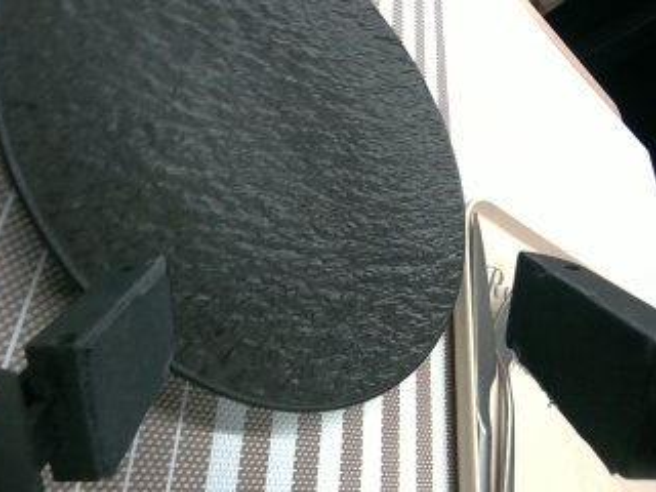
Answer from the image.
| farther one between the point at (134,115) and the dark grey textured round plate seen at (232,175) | the dark grey textured round plate seen at (232,175) |
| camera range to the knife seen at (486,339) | 0.251 meters |
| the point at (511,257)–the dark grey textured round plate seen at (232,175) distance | 0.214 meters |
